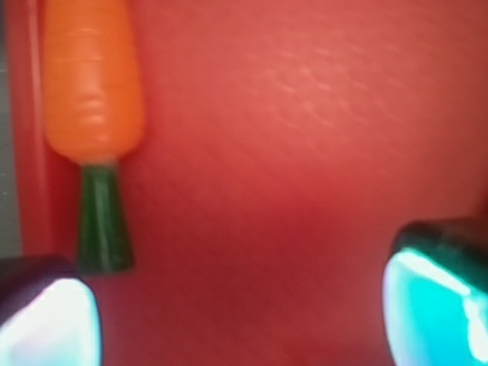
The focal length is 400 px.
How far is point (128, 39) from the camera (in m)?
0.12
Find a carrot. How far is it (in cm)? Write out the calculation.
Pixel: (92, 53)
Endpoints: (42, 71), (137, 64)
Size in pixels = sqrt((137 - 42)^2 + (71 - 64)^2) = 95 px
Real size ≈ 2.7 cm
Depth = focal length * real size / size in pixels = 400 * 2.7 / 95 = 11.4 cm
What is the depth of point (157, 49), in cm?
13.1
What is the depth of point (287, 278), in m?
0.13
